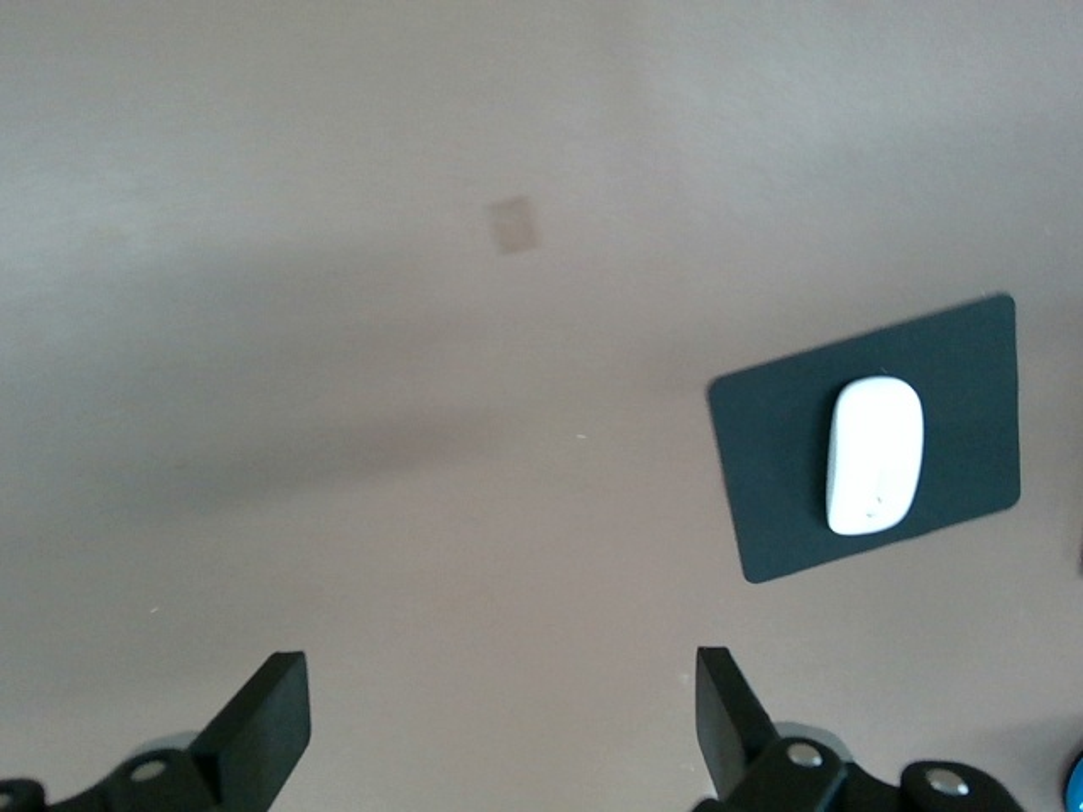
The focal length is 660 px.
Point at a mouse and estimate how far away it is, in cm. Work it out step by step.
Pixel: (875, 454)
Opposite edges: (827, 453), (920, 459)
Size in pixels = √((920 − 827)² + (459 − 453)²) = 93 px
Actual size ≈ 6.1 cm
Distance from the camera = focal length × actual size ÷ size in pixels = 660 × 6.1 ÷ 93 = 43.3 cm
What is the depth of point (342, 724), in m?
0.483
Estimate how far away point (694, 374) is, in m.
0.418
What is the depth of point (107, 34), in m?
0.328
